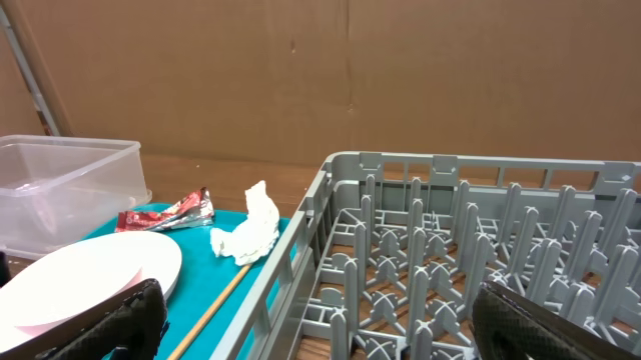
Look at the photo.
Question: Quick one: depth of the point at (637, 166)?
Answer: 35.9 centimetres

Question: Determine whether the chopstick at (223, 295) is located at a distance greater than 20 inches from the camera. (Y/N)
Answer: N

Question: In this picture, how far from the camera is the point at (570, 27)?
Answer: 44.4 centimetres

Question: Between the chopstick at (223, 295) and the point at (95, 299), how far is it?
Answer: 13.2 centimetres

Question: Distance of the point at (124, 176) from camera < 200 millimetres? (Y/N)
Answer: N

